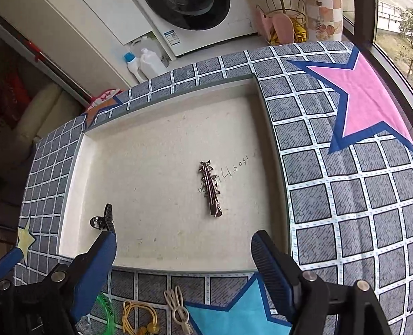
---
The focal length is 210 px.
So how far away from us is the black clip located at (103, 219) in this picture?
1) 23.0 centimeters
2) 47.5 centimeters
1
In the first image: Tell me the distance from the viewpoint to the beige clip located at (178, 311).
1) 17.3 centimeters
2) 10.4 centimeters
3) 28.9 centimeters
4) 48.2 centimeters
1
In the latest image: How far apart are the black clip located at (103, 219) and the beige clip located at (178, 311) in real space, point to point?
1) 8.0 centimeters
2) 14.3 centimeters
2
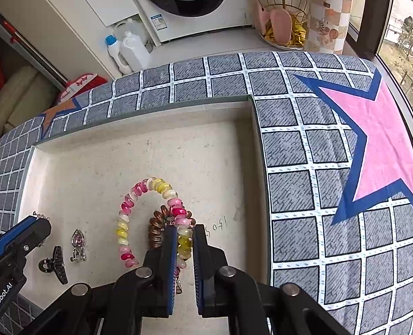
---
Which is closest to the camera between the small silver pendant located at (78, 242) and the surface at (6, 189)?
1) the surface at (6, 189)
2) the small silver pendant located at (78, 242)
2
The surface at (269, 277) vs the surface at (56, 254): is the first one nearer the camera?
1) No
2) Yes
2
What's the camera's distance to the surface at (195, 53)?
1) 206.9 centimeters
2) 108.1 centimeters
2
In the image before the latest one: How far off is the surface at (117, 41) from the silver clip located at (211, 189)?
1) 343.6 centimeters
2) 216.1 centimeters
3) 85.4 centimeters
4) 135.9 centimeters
4
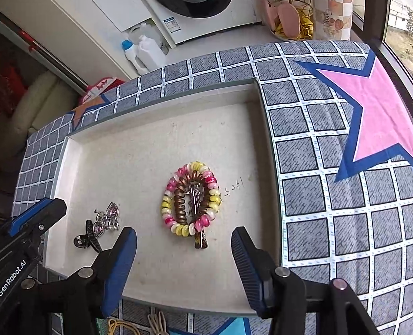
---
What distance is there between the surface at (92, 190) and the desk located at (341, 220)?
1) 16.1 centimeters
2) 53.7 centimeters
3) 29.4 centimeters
3
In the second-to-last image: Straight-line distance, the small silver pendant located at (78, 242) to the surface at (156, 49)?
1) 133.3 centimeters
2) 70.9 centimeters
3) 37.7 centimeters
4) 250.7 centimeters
1
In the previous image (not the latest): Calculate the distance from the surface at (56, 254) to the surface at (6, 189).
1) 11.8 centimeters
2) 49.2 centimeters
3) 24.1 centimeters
3
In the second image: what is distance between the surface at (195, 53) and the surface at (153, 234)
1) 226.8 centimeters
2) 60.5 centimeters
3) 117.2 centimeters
3
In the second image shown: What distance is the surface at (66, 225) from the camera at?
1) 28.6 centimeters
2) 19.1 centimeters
2
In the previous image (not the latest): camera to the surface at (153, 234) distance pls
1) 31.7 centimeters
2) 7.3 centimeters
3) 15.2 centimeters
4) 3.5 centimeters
3
